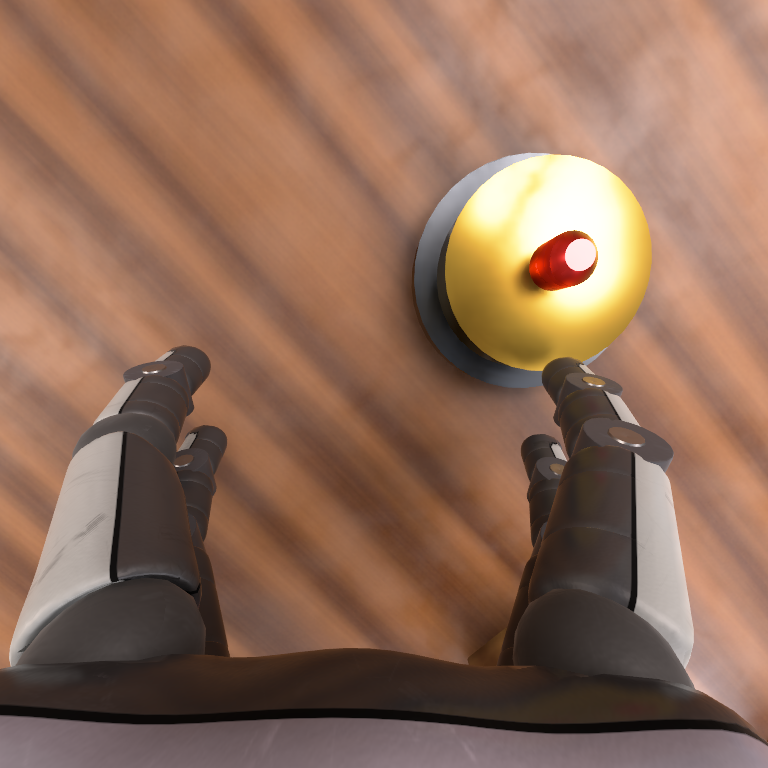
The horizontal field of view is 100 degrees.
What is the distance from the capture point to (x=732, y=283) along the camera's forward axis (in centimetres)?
17.0

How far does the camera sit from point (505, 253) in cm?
13.0

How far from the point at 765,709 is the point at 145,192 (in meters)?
0.490

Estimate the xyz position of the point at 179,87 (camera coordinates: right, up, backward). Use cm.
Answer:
(-9.9, 14.3, -15.4)

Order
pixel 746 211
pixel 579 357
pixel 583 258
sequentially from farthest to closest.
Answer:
1. pixel 746 211
2. pixel 579 357
3. pixel 583 258

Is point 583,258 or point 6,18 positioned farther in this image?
point 6,18

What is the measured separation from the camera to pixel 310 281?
16.8 centimetres

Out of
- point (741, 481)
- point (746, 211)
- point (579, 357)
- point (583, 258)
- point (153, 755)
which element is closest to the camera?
point (153, 755)

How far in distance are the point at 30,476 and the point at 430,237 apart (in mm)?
258

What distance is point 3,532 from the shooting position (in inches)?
7.38

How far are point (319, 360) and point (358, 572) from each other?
0.428 feet

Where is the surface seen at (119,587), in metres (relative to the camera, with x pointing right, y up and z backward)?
(-0.034, -0.026, -0.040)

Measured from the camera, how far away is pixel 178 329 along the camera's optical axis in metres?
0.171

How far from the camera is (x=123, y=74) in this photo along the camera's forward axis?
0.153 meters

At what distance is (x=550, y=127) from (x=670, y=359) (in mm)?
138

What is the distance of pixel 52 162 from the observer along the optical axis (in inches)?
6.22

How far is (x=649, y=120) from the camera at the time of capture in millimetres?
158

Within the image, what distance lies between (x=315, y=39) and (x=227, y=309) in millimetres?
135

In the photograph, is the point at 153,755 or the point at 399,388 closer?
the point at 153,755

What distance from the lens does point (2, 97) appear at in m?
0.154

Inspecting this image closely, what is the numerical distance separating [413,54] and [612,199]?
0.117 metres

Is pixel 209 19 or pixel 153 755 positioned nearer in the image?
pixel 153 755

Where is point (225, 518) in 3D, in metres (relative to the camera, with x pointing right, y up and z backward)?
(-0.093, -0.079, -0.187)
